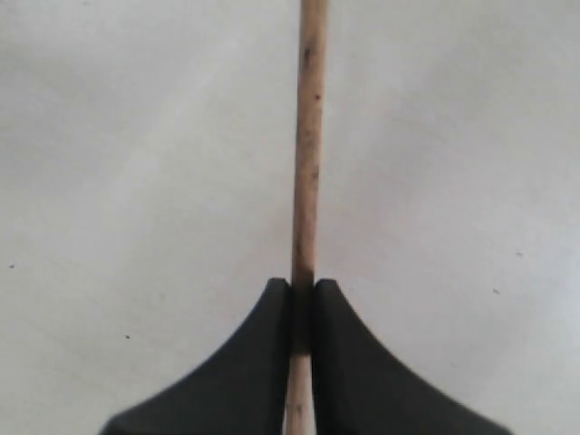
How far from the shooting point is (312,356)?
99 millimetres

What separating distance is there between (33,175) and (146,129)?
3.8 cm

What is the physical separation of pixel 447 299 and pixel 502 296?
2.6cm

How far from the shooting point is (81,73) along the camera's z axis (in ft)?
0.45

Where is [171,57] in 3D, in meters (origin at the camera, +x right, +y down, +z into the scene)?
(-0.036, -0.044, 0.139)

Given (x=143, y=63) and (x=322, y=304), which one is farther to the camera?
(x=143, y=63)

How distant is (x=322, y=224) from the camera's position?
0.17 m

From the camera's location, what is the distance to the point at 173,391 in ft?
0.21

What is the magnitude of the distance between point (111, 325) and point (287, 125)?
3.77 inches

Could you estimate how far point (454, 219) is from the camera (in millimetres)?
175

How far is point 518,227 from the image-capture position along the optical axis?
181 millimetres

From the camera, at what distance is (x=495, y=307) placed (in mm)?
193

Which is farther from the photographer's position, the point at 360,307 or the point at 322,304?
the point at 360,307

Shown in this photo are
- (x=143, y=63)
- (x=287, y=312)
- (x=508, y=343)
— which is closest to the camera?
(x=287, y=312)

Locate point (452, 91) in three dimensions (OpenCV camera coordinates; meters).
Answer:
(0.057, -0.038, 0.158)

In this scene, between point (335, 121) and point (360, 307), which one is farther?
point (360, 307)

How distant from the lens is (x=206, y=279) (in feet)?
0.54

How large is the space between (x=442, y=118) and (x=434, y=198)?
0.03 m

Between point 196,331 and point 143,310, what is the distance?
2.1 cm

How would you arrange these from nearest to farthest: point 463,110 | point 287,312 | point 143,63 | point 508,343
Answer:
point 287,312
point 143,63
point 463,110
point 508,343

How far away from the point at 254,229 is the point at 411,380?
9.7 centimetres

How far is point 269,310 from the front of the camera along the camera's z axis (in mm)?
96

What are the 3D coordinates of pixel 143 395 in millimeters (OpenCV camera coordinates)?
(-56, 76, 174)
